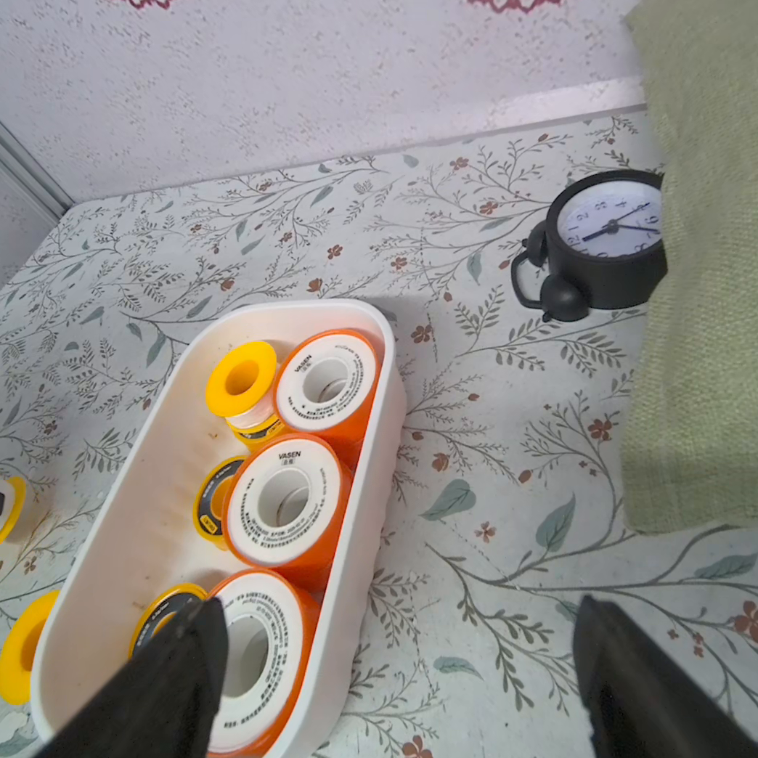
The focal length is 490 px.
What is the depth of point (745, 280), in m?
0.184
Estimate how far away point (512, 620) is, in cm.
24.7
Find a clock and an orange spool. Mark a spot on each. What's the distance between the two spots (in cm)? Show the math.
Clock: pixel (595, 238), depth ≈ 33.0 cm
Orange spool: pixel (328, 377), depth ≈ 32.3 cm
Offset across the image ≈ 19.9 cm
Depth offset = 33.0 - 32.3 = 0.7 cm
Straight-line distance = √(offset across the image² + depth offset²) = √(19.9² + 0.7²) = 19.9 cm
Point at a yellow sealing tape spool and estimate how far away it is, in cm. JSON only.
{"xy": [19, 649], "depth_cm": 30.1}
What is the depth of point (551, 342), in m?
0.331
